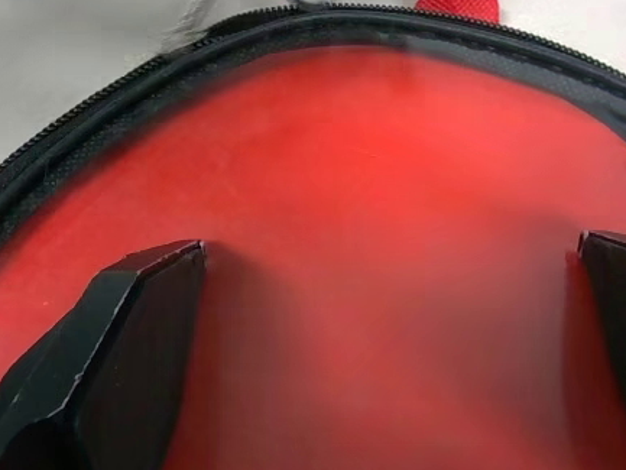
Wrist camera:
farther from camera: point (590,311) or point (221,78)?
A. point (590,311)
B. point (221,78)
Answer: B
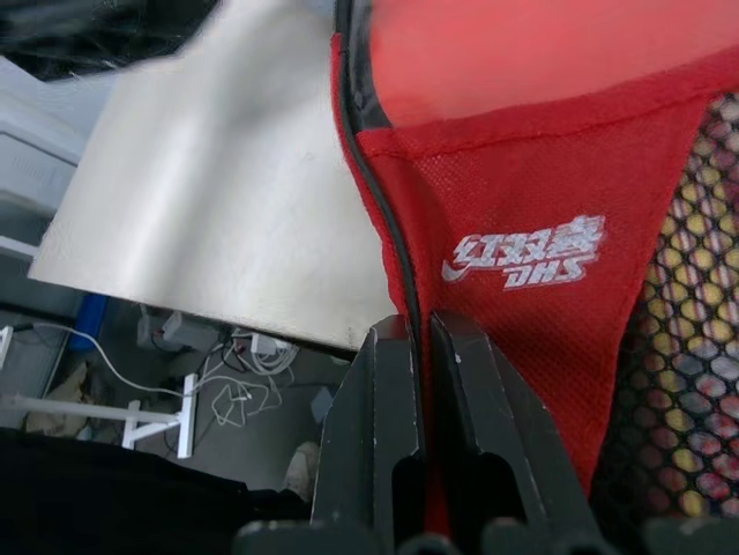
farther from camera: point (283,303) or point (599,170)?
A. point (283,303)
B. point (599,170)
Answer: A
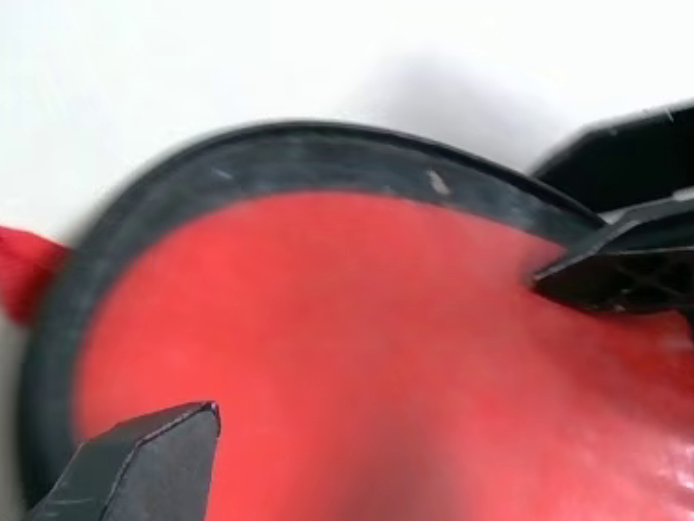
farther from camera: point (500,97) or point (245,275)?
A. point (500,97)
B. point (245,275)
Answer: A
